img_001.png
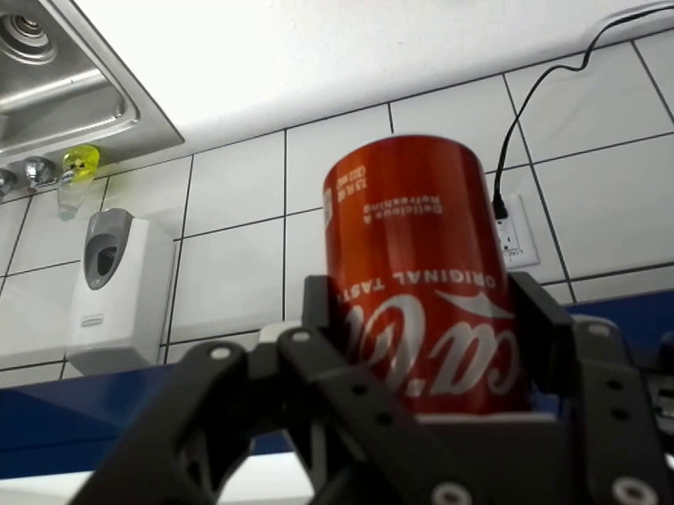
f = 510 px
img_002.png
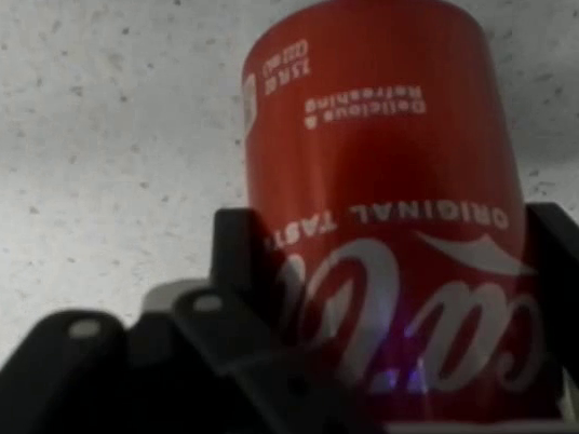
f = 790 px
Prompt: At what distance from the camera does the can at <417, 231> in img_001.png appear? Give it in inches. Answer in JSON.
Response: {"result_in": 5.7}

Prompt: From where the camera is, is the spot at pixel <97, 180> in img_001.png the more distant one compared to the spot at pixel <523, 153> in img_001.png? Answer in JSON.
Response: {"result": true}

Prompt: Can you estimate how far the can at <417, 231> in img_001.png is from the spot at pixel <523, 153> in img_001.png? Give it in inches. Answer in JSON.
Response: {"result_in": 27.4}

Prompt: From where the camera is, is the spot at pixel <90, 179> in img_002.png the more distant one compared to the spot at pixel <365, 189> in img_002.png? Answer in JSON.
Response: {"result": true}

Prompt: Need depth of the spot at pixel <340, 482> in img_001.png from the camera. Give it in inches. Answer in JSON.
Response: {"result_in": 3.3}

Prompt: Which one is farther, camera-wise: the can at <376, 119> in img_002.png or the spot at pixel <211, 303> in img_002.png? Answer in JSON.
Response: {"result": "can at <376, 119> in img_002.png"}

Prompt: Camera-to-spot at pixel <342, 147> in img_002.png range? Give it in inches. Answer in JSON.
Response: {"result_in": 5.9}

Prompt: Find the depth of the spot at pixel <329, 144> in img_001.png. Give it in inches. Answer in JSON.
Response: {"result_in": 36.0}

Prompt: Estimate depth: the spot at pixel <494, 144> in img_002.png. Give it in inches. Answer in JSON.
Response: {"result_in": 6.2}

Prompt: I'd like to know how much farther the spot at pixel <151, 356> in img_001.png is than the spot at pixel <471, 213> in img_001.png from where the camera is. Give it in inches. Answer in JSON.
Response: {"result_in": 24.0}

